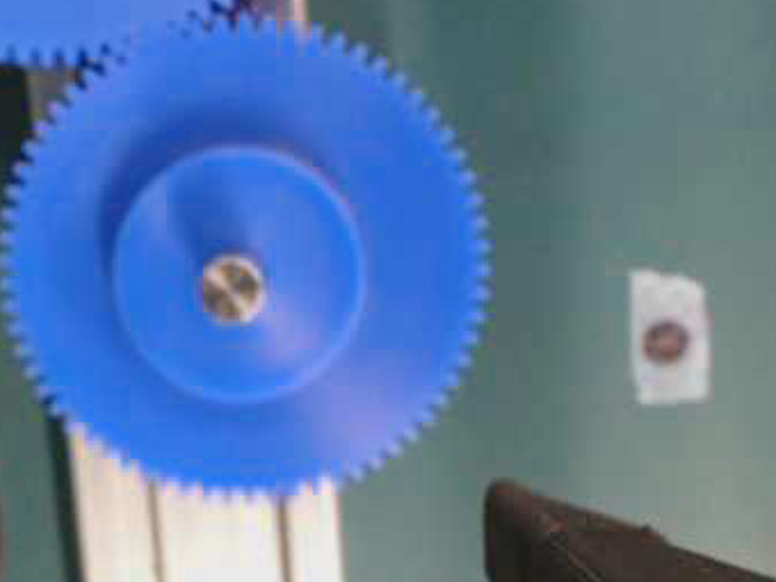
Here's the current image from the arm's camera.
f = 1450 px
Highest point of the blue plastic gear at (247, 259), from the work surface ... 8.3cm
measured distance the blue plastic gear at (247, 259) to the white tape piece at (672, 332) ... 12.4cm
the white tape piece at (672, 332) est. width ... 1.9cm
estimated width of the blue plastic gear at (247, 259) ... 10.0cm
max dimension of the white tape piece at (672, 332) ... 3.2cm
